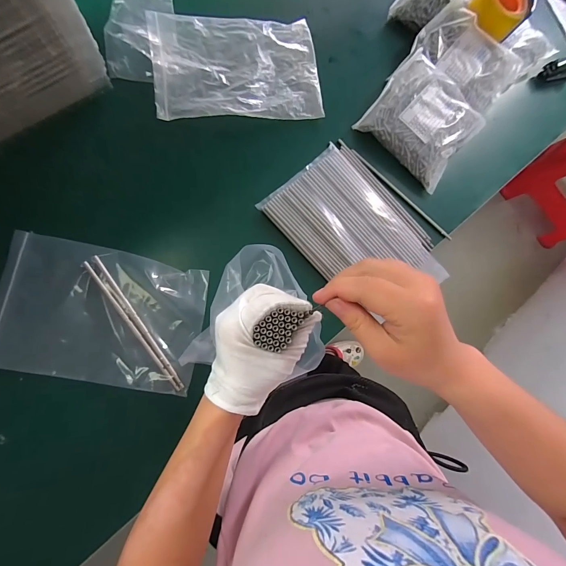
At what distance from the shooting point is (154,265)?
1.613 ft

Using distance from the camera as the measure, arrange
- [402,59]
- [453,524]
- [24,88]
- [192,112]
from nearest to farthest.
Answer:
[453,524]
[24,88]
[192,112]
[402,59]

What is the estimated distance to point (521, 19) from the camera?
0.58 meters

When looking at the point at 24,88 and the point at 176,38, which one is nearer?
the point at 24,88

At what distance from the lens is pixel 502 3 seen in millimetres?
581

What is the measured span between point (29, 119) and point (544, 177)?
1.74 metres

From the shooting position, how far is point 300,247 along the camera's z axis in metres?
0.54

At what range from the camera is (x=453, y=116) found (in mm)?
576

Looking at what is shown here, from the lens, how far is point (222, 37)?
55.3cm

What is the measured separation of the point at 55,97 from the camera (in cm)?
46.7

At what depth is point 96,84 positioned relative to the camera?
1.620ft

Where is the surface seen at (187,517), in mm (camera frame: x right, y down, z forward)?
(-81, 199, 257)

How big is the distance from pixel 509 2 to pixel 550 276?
1301 mm

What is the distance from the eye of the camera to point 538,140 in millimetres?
642

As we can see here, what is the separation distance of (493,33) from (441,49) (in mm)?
99

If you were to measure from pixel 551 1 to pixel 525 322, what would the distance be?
46.90 inches

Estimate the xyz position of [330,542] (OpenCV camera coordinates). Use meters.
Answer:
(0.029, 0.156, 0.184)

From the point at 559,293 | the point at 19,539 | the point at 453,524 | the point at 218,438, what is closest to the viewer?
the point at 453,524

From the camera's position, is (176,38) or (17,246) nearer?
(17,246)

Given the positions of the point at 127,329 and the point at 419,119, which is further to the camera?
the point at 419,119

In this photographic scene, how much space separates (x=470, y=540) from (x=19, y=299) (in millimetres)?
574

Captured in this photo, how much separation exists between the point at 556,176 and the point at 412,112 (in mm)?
1181

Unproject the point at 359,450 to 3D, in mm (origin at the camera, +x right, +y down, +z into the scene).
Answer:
(80, 178, 326)
